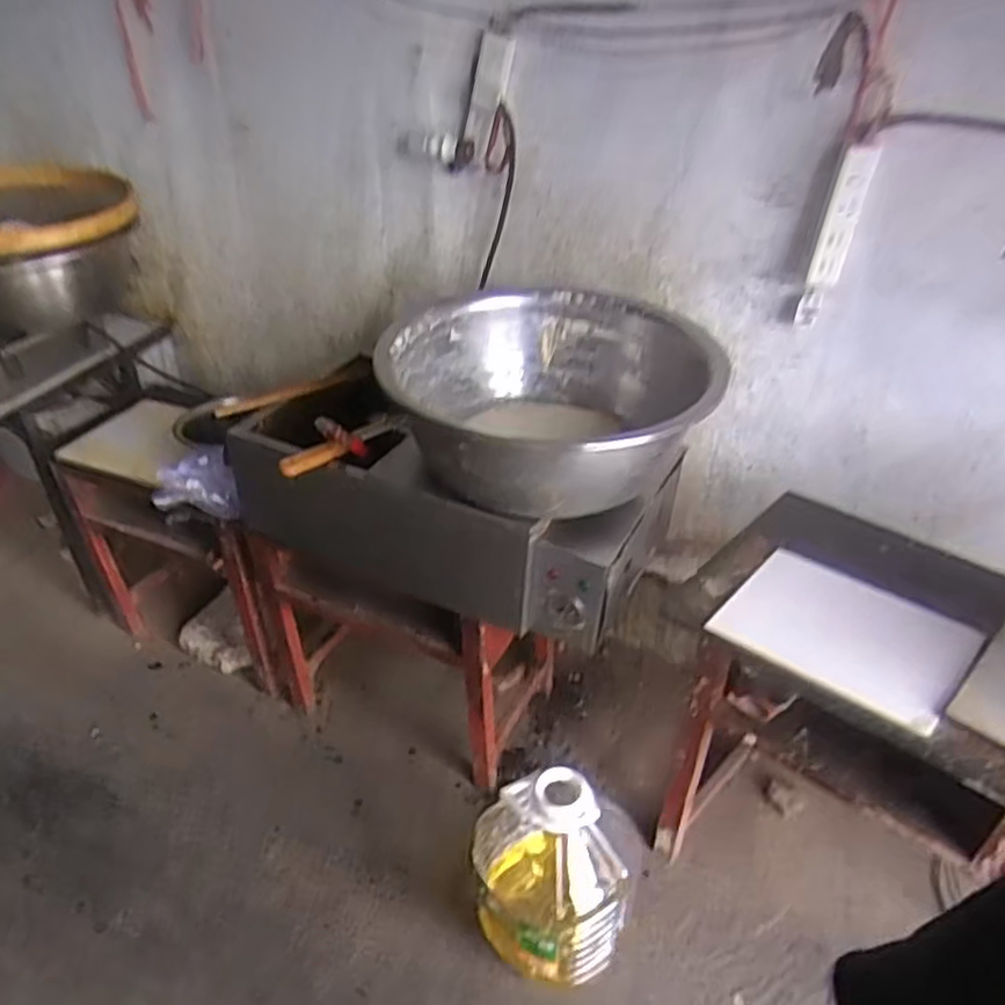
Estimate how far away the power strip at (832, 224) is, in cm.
130.0
